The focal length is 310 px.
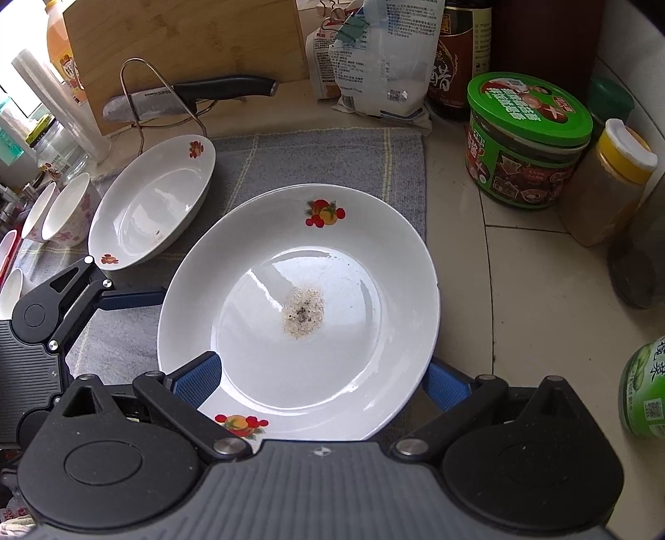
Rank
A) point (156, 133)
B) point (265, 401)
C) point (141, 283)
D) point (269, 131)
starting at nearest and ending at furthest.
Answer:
point (265, 401)
point (141, 283)
point (269, 131)
point (156, 133)

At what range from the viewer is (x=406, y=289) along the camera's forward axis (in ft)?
0.517

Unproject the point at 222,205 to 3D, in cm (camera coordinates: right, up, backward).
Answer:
(-9.6, 7.6, -28.1)

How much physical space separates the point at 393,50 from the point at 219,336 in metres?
0.272

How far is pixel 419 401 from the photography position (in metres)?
0.173

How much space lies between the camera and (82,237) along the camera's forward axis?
31.5cm

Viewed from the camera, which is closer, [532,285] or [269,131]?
[532,285]

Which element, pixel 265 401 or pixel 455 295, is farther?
pixel 455 295

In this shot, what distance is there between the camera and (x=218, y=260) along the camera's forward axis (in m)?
0.203

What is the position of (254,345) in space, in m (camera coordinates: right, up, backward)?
(-0.041, -0.038, -0.186)

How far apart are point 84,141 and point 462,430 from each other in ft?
2.069

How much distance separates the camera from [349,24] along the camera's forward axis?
0.201 metres

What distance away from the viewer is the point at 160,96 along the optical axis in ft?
0.954

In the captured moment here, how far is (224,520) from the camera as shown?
3.6cm

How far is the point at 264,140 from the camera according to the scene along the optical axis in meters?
0.309

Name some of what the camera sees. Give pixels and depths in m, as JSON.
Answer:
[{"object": "knife", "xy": [191, 96], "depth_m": 0.282}, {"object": "green-lidded jar", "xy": [528, 141], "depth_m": 0.150}, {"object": "brown speckled stain", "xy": [304, 316], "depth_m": 0.186}, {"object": "pale tiled counter", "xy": [499, 266], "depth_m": 0.195}]

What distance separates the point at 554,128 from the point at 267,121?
301 mm

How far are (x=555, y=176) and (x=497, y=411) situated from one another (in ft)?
0.605
